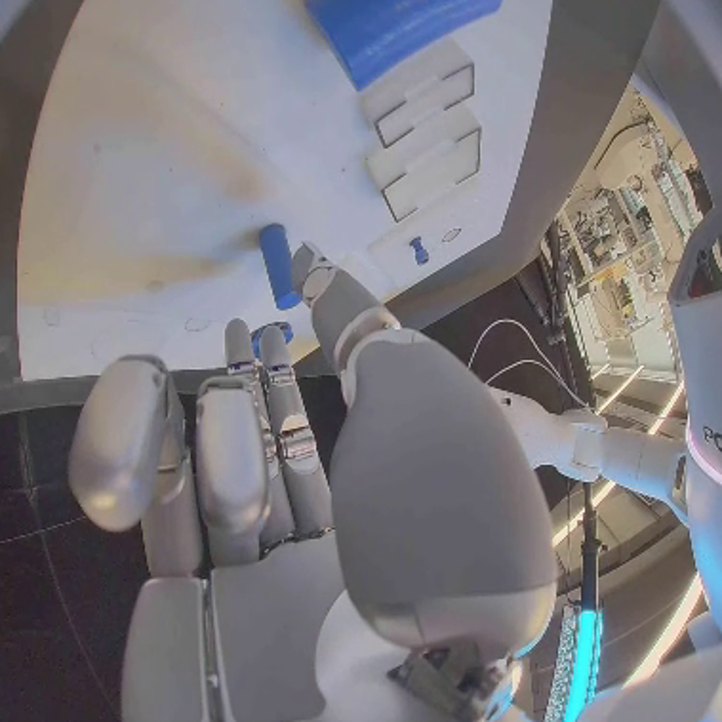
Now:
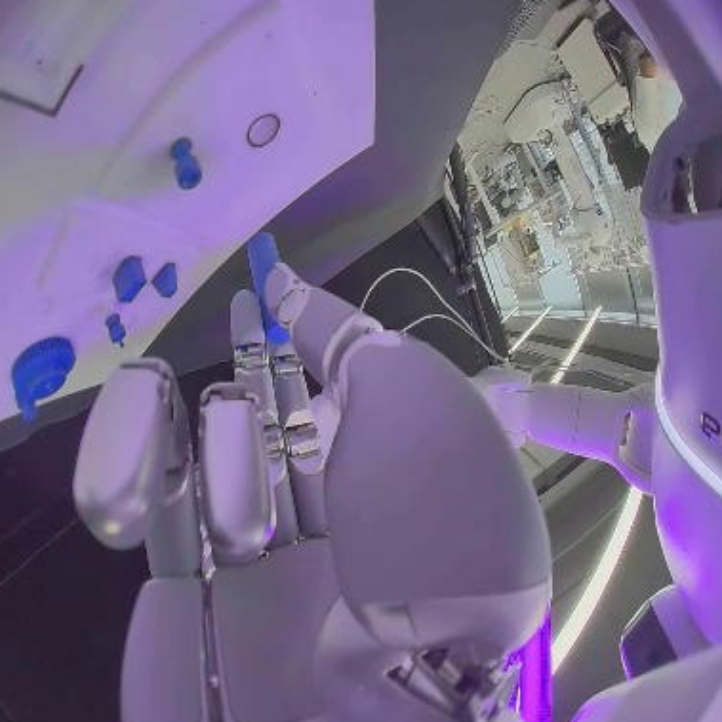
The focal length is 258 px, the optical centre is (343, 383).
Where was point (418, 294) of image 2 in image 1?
[517, 343]
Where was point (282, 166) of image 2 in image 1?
[447, 247]
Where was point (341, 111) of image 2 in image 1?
[486, 218]
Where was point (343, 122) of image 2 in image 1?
[485, 223]
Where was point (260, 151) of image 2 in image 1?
[441, 240]
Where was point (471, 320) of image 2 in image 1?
[561, 371]
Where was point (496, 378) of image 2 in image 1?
[574, 417]
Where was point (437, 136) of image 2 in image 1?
[539, 220]
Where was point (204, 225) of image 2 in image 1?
[397, 276]
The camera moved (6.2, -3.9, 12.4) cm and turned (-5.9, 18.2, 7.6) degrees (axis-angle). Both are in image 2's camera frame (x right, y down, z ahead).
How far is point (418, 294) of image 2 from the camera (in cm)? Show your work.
Match in image 1: (517, 343)
Lens distortion: too large to triangulate
Depth by eye ≈ 65.5 cm
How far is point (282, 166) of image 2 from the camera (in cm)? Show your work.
Match in image 1: (447, 247)
Lens distortion: too large to triangulate
Depth by eye ≈ 17.2 cm
